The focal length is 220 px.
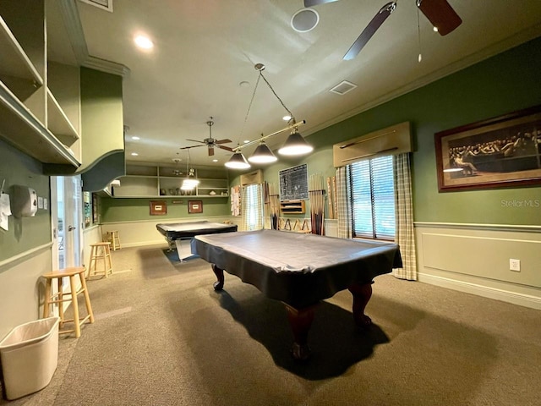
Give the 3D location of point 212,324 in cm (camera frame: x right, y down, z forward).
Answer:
(-58, 122, 221)

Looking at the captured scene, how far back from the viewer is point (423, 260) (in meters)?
3.17

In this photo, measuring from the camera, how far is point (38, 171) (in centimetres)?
211

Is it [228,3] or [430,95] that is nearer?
[228,3]

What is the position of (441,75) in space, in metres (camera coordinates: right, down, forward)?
(2.27, -1.69, 2.92)

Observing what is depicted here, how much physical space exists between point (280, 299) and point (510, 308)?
2687mm

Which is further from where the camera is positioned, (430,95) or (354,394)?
(430,95)

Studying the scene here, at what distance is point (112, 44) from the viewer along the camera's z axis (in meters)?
2.21

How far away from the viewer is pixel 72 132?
221 centimetres

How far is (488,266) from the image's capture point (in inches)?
103

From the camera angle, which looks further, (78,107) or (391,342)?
(78,107)

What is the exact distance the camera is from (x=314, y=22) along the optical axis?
2027 millimetres

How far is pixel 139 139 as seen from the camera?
5.18 metres

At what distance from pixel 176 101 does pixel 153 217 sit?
5625 millimetres

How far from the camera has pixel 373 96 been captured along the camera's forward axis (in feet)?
11.8

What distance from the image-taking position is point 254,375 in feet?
4.98

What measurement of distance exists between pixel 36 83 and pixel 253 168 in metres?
5.97

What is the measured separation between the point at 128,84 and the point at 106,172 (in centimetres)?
155

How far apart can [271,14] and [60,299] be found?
3.46 meters

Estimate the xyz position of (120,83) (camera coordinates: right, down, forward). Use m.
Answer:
(-1.81, -1.44, 2.65)

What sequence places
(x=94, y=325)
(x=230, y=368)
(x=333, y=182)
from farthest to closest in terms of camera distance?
(x=333, y=182)
(x=94, y=325)
(x=230, y=368)

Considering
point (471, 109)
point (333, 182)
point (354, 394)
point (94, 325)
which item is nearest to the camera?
point (354, 394)

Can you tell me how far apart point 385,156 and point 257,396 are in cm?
359
